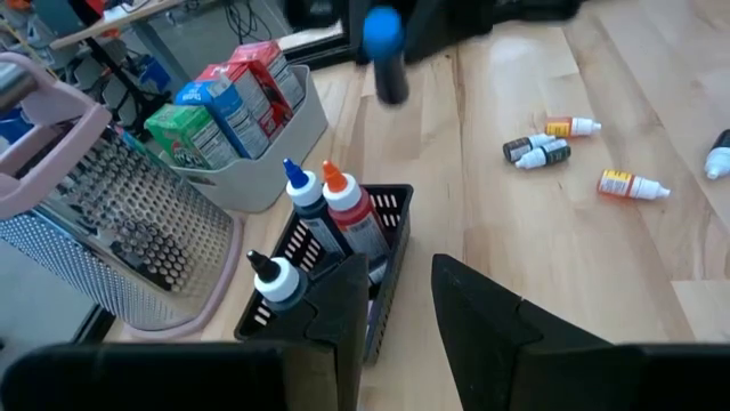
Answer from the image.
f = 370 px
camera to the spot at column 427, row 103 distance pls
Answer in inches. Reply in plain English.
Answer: The depth is 19.0 inches.
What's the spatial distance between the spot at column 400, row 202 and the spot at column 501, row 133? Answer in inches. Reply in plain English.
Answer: Around 6.2 inches, point to point.
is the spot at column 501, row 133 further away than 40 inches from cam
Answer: No.
